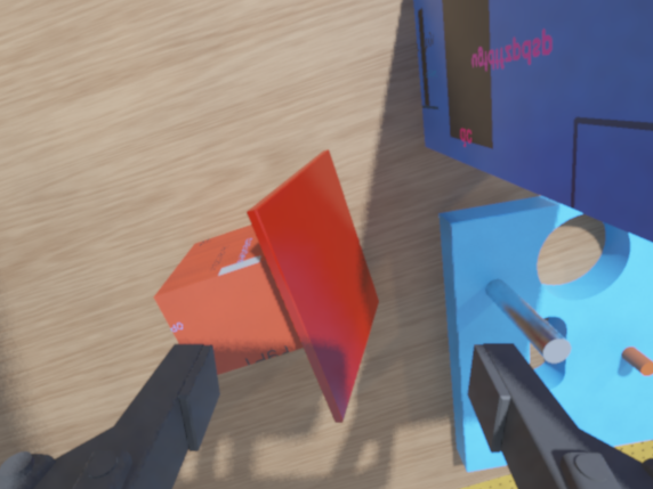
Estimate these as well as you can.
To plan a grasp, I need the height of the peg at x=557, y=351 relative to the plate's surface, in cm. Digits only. 5.3
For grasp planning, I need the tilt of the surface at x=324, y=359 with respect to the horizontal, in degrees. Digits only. 68
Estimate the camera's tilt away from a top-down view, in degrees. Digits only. 21
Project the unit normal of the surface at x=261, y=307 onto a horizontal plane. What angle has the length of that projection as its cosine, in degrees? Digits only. 90
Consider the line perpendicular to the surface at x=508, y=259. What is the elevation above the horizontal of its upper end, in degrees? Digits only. 90
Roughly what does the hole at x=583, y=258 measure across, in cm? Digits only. 4.9
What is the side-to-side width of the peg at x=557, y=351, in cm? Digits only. 1.1
